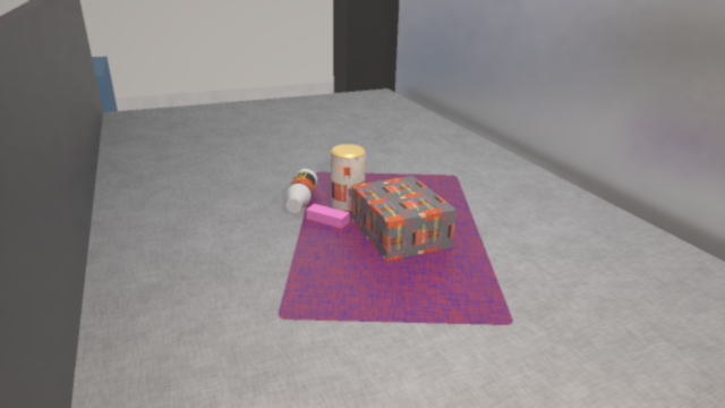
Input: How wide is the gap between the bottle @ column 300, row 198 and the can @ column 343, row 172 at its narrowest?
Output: Roughly 0.040 meters.
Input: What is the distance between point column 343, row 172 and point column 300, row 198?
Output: Roughly 0.098 meters.
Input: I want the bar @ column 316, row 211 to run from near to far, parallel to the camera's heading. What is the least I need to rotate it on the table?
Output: Roughly 62°.
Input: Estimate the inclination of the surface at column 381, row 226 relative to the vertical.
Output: Roughly 0°.
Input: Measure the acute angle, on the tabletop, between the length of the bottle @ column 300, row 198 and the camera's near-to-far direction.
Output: Roughly 4°.
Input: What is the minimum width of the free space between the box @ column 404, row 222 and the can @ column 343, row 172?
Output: Roughly 0.026 meters.
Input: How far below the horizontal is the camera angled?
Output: Roughly 26°.
